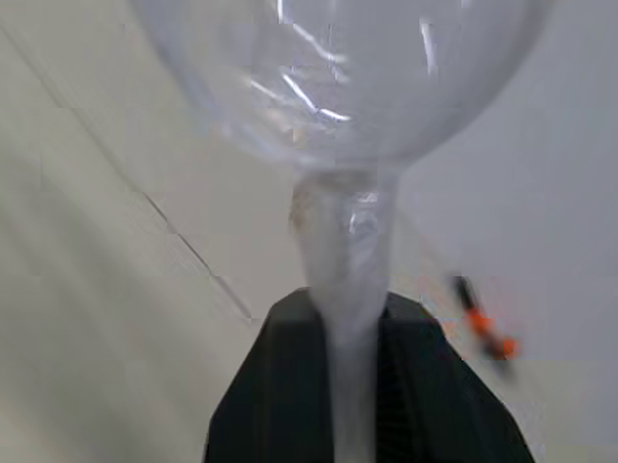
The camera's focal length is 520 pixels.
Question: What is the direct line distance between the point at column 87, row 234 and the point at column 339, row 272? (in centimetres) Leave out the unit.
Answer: 17.2

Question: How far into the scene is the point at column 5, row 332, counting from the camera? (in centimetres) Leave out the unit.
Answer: 16.1

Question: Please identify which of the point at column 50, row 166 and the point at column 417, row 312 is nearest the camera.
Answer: point at column 417, row 312

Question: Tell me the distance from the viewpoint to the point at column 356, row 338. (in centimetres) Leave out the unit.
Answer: 7.6

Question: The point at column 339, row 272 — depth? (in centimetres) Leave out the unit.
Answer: 7.9

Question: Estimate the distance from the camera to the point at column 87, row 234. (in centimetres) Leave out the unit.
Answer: 21.9

